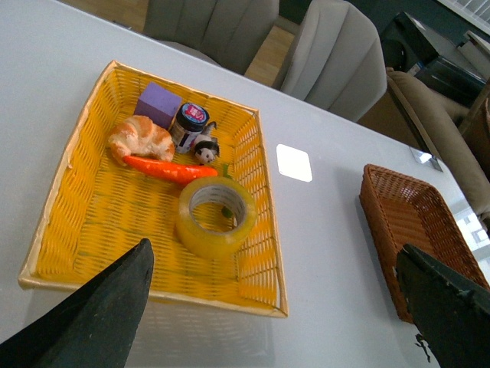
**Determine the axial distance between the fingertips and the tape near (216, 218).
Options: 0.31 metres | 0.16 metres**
0.31 metres

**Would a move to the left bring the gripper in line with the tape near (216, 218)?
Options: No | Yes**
Yes

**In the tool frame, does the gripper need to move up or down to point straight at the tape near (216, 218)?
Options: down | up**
down

